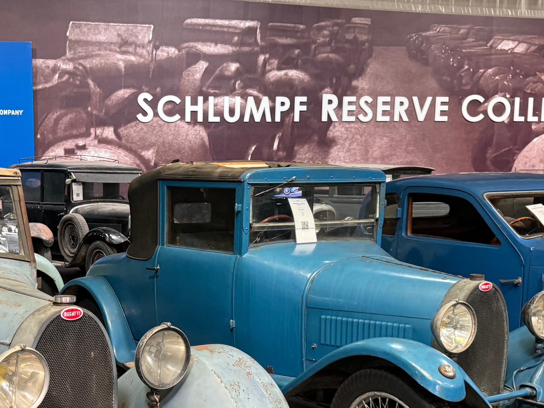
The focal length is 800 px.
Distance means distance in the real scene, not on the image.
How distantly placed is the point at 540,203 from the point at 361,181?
4.87ft

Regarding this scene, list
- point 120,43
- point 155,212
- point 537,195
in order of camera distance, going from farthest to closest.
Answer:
1. point 120,43
2. point 537,195
3. point 155,212

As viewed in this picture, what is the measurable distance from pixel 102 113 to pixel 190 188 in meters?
7.33

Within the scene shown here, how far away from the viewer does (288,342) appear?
14.5ft

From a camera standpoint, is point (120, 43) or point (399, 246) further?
point (120, 43)

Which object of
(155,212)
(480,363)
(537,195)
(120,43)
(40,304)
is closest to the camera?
(40,304)

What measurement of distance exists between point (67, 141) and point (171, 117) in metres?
1.61

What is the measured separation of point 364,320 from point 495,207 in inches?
70.0

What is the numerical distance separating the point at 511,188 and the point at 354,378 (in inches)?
96.1

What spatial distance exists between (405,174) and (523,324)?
246 inches

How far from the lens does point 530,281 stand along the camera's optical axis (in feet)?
18.0

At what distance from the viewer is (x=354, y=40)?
1319cm

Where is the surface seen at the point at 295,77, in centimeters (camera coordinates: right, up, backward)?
(31, 189, -1290)

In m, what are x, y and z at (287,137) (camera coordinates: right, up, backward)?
(0.21, 1.00, -12.87)

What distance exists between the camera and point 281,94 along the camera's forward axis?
42.1ft

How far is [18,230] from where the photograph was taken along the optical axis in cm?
387

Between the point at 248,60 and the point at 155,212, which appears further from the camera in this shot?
the point at 248,60

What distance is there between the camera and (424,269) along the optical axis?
4568 mm

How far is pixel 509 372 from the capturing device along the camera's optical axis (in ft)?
14.7

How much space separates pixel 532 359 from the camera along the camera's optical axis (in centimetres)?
445

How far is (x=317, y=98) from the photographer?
13.0 meters

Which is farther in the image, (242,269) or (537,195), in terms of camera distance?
(537,195)

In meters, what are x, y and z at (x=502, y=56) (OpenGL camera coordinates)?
(3.55, 2.25, -13.92)
